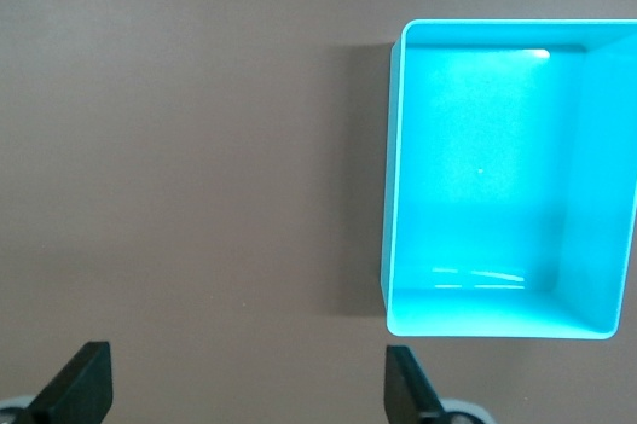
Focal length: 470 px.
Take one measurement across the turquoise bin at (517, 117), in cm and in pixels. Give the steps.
True size ≈ 32.2 cm
Edges: (513, 335), (528, 20)
Size in pixels = √((528 - 513)² + (335 - 20)²) = 315 px
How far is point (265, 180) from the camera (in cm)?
56.8
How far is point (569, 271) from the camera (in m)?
0.55
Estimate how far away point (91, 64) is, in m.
0.55
